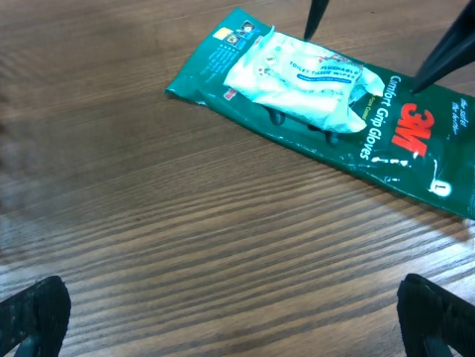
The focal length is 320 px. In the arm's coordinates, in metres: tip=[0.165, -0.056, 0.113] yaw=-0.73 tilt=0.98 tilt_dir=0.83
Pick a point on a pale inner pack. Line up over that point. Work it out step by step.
Pale inner pack: at (299, 73)
Going straight down, the gripper lands at: (227, 331)
Gap right in the picture ≈ 0.057 m
Gap up in the picture ≈ 0.199 m
Picture right, in the arm's axes = (cos(yaw), sin(yaw)) = (cos(-0.73), sin(-0.73)) = (0.745, -0.667)
Picture up, in the arm's axes = (-sin(yaw), cos(yaw)) = (0.667, 0.745)
Move = gap right × picture right + gap up × picture up = 0.057 × (0.745, -0.667) + 0.199 × (0.667, 0.745) = (0.175, 0.110) m
New position = tip + move = (0.165, -0.056) + (0.175, 0.110) = (0.340, 0.054) m
Distance to move = √(0.175² + 0.110²) = 0.207 m
Lined up before the move (within 0.02 m)? 0.207 ≥ 0.02, so no
